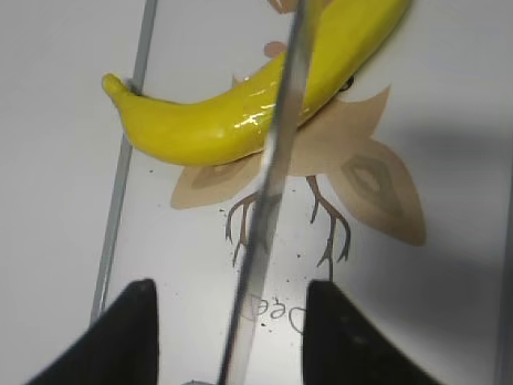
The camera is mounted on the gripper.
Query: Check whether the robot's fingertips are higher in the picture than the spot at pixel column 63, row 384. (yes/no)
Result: Yes.
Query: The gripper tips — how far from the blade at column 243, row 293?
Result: 17.3 cm away.
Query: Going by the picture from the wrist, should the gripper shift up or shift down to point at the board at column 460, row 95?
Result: Needs to go up.
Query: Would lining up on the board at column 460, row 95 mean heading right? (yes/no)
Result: yes
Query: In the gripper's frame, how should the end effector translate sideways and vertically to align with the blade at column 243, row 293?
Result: Move 1.0 cm to the right and 8.8 cm down.
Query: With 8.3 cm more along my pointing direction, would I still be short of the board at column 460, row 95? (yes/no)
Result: yes
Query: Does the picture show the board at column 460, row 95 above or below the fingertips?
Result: The board at column 460, row 95 appears above the fingertips in the picture.
